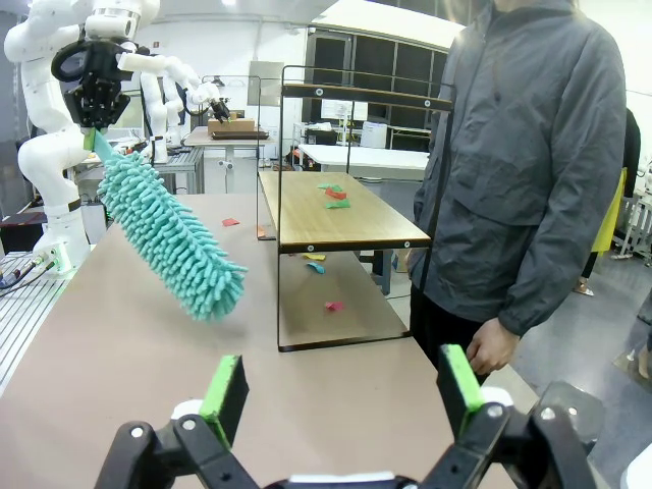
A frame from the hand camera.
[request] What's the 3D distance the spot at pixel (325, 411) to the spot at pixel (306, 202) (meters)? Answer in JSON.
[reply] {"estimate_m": 0.328}
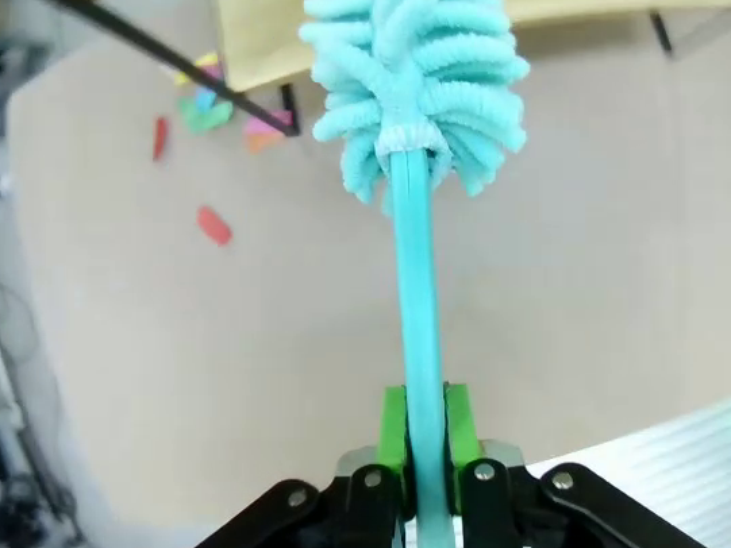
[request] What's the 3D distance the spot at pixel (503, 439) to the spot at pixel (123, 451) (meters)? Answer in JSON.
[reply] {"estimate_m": 0.461}
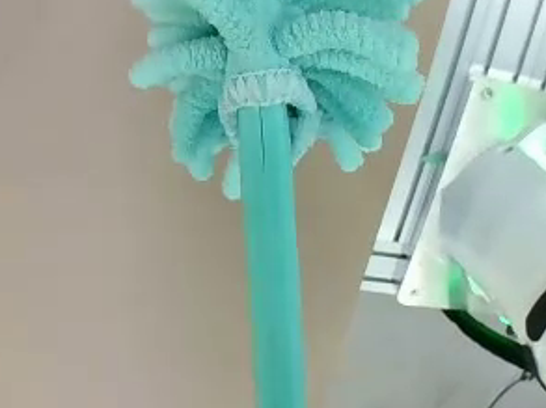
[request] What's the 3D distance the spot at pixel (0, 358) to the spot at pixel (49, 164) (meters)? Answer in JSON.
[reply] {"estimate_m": 0.173}
